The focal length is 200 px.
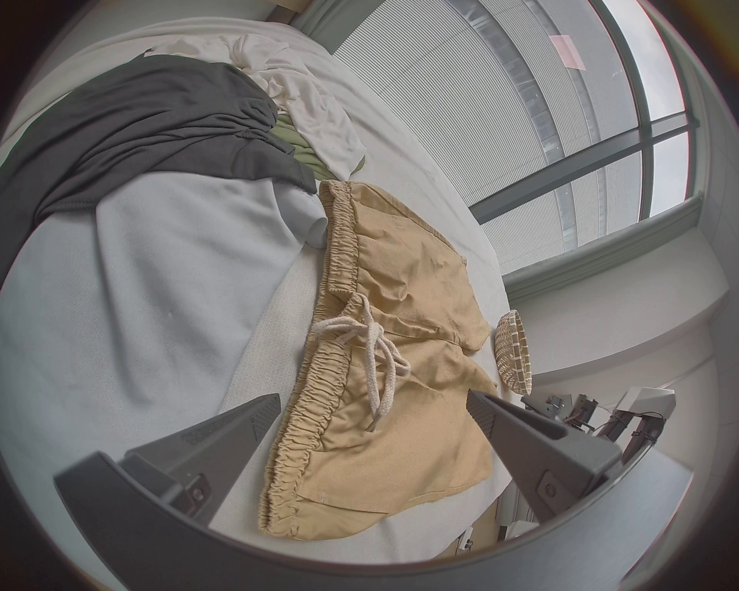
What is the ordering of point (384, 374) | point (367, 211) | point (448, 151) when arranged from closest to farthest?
point (384, 374) → point (367, 211) → point (448, 151)

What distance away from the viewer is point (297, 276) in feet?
0.555

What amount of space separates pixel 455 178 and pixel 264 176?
4.455ft

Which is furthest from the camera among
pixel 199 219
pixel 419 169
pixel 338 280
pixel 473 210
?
pixel 473 210

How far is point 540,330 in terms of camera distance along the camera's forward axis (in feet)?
4.888

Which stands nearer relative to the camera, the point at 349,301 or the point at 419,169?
the point at 349,301

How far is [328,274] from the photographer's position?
0.592 feet

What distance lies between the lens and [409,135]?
70.4 cm

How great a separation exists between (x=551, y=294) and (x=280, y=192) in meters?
2.270

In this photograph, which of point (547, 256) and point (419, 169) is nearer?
point (419, 169)

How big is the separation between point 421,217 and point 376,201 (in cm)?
18.2

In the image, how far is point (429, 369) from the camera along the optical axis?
9.18 inches

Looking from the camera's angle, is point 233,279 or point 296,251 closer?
point 233,279

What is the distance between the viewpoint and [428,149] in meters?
0.986

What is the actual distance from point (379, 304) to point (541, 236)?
5.807 feet

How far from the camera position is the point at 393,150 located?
0.443m

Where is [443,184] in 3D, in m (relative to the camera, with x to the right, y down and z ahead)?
(0.327, -0.483, 0.767)

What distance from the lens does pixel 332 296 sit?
179 millimetres

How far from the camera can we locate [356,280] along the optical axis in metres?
0.192

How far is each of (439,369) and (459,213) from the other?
2.513ft

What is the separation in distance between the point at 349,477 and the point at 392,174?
47.9cm

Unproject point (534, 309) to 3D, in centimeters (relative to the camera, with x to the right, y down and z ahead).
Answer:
(160.6, 13.2, 158.3)

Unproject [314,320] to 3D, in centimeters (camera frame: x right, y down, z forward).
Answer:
(-4.6, 2.1, 16.6)
